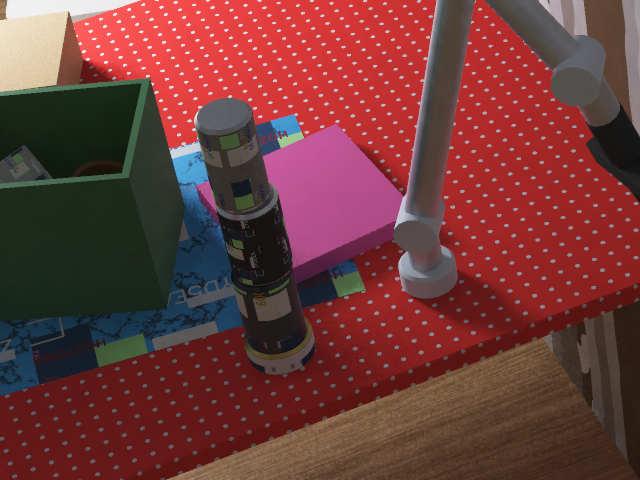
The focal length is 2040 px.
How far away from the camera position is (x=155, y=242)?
257.9 cm

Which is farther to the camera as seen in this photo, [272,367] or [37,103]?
[37,103]

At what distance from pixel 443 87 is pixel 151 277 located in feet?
1.59

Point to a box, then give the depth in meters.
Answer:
(327, 200), 2.681 meters

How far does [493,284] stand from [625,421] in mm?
678

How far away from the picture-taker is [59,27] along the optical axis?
9.779ft

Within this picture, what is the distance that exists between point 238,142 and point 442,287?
402 mm

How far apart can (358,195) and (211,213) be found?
0.20 m

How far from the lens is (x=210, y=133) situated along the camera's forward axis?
2.25 metres

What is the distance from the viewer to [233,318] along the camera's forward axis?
257.8cm

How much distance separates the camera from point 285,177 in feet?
8.96

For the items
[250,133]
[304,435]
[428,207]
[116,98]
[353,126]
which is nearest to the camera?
[250,133]

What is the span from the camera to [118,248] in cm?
254.8

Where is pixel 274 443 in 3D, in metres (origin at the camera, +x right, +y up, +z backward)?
(-0.075, -0.335, -3.361)

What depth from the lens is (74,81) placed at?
2.99 meters

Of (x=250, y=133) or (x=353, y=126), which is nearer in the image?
(x=250, y=133)

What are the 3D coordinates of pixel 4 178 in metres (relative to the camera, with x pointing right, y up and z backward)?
(-0.405, 0.079, -2.621)

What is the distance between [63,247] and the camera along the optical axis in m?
2.55
